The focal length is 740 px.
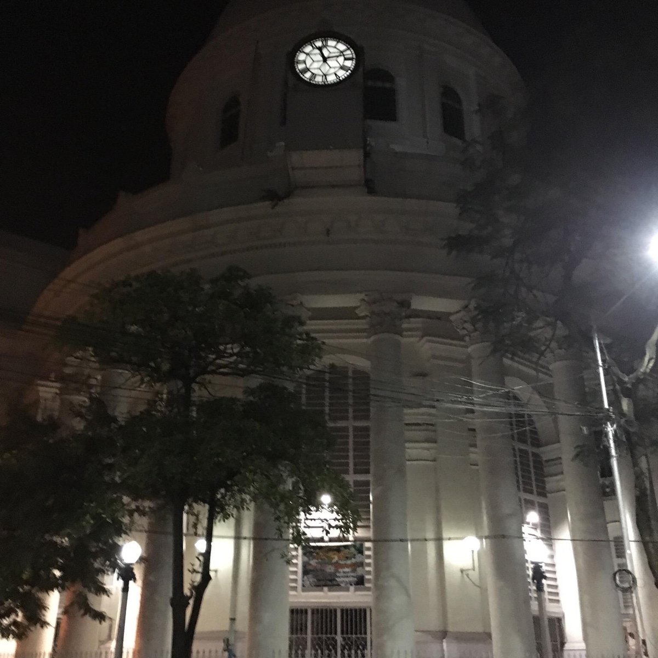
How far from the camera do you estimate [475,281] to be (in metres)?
16.5

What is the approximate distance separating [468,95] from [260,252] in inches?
520

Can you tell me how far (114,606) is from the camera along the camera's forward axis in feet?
65.9

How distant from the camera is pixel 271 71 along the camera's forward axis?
27.5m

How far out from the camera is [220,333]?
1252 cm

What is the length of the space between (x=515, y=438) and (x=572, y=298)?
26.3ft

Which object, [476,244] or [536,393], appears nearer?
[476,244]

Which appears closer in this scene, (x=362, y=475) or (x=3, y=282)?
(x=362, y=475)

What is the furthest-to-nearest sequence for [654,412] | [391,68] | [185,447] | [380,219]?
[391,68] → [380,219] → [654,412] → [185,447]

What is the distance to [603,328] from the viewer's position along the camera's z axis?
1880 cm

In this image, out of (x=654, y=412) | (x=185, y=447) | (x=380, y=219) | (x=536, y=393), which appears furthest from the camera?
(x=536, y=393)

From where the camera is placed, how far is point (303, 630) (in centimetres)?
1869

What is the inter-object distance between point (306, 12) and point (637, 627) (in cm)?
2328

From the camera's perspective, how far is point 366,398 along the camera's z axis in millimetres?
20219

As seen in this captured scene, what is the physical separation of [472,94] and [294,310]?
14507mm

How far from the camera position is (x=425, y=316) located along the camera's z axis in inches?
843

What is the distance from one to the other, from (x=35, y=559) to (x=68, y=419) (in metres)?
8.59

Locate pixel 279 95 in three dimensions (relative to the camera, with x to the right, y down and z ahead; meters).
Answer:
(-1.81, -8.51, 26.95)

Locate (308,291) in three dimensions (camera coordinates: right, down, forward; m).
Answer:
(-0.50, -0.93, 18.59)

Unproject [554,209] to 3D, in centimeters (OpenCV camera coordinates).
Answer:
(439, -232, 1438)

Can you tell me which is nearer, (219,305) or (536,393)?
(219,305)

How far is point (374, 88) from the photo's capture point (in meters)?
26.8

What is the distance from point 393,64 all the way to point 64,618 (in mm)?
20989
